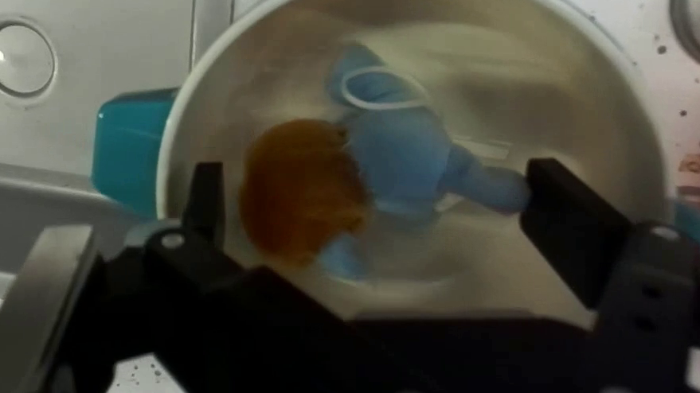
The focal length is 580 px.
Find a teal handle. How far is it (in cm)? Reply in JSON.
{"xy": [132, 114], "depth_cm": 15.7}
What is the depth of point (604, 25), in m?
0.197
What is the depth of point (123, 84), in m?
0.301
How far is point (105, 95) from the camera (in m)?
0.304
